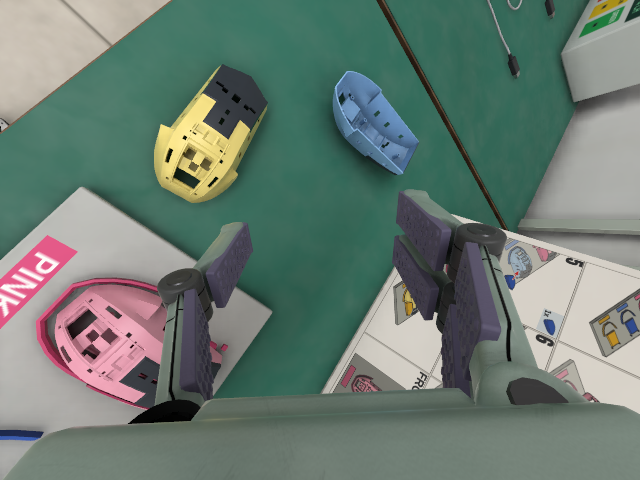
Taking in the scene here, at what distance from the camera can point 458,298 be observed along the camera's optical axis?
2.99 inches

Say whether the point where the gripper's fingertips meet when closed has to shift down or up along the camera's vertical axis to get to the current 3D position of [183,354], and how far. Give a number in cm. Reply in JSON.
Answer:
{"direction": "down", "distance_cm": 2.7}

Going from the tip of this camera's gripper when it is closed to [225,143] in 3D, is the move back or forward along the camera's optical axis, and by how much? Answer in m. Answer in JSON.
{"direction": "forward", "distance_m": 0.079}

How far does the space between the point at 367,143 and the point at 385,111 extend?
5.6cm

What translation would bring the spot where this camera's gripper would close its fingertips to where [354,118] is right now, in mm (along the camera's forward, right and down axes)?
(181, 41, -151)

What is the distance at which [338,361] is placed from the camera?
331 millimetres

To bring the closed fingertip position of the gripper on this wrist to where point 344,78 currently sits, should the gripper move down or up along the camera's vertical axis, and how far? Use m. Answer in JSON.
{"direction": "up", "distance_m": 0.176}

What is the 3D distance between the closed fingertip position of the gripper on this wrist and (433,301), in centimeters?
5.7

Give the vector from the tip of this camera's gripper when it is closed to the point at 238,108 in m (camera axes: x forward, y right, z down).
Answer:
(0.083, -0.070, -0.113)

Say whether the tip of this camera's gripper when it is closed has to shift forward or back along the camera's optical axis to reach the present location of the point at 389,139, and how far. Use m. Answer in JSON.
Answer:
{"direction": "forward", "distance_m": 0.195}

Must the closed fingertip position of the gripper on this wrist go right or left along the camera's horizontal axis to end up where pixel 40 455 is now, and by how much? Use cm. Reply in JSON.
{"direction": "left", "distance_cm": 3.7}

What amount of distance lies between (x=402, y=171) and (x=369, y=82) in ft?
0.347

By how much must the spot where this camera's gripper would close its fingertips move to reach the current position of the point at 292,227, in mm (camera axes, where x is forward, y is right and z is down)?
(153, -32, -16)

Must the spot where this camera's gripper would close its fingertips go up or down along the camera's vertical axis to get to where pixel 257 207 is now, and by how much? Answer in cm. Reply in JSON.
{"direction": "up", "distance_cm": 3.6}

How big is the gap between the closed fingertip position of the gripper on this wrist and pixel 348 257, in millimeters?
199

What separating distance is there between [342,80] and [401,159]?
11.7 cm

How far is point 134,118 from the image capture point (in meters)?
0.207

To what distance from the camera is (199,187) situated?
21.6 cm

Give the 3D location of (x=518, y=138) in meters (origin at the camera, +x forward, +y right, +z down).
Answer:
(0.512, 0.401, -0.205)

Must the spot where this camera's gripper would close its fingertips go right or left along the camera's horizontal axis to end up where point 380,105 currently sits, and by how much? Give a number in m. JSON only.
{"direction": "right", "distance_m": 0.070}
